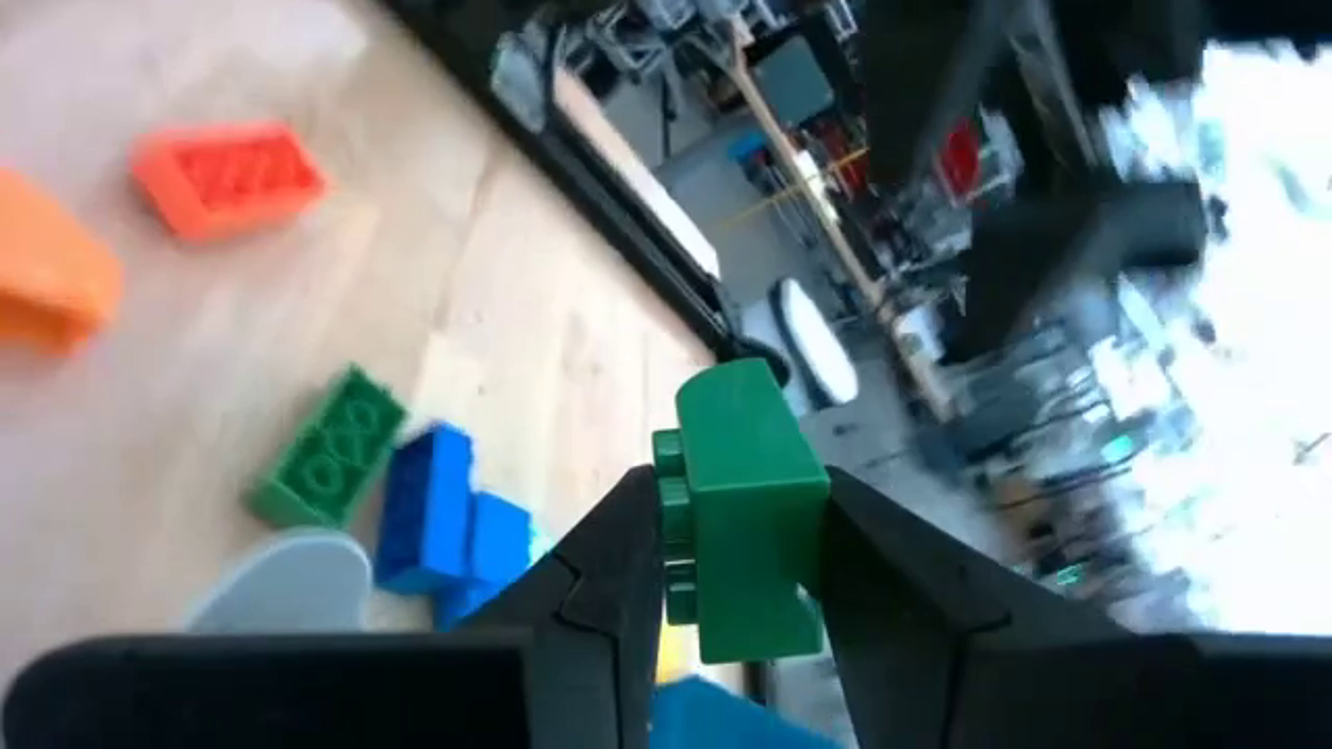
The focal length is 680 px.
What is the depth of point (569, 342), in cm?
45.8
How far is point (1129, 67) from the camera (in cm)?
18.6
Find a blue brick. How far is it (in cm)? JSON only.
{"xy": [423, 560], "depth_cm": 25.4}
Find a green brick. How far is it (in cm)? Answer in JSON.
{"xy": [313, 487], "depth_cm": 23.8}
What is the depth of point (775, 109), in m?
2.099
